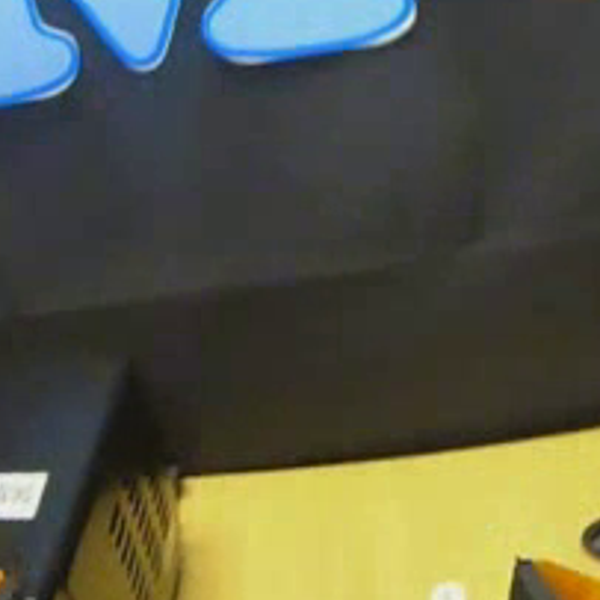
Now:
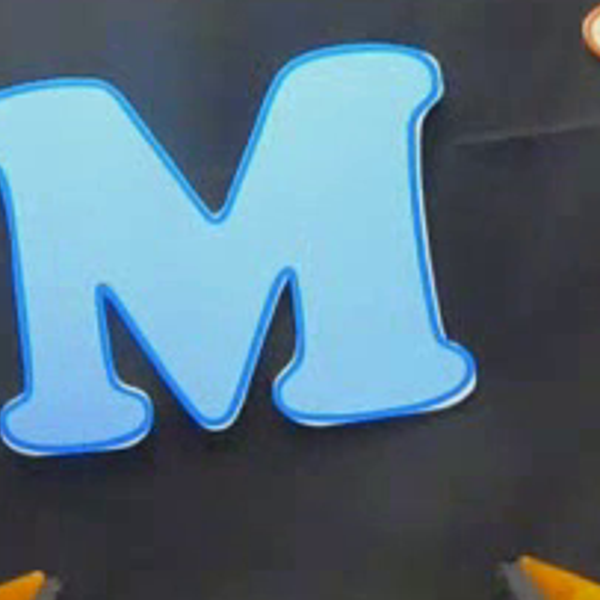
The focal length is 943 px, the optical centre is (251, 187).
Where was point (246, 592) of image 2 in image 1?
[183, 255]
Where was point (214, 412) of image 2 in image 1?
[141, 51]
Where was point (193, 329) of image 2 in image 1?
out of view
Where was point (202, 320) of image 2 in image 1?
out of view
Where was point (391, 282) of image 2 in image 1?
out of view
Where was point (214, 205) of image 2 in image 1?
out of view
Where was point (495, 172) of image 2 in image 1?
out of view
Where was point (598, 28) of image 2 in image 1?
out of view
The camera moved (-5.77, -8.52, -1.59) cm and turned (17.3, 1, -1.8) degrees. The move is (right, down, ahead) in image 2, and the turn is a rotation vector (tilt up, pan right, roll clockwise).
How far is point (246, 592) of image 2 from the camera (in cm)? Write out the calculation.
Match in image 1: (183, 255)
Lens distortion: too large to triangulate
Estimated depth: about 61.0 cm
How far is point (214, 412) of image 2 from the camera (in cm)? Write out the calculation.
Match in image 1: (141, 51)
Lens distortion: too large to triangulate
Estimated depth: about 61.6 cm
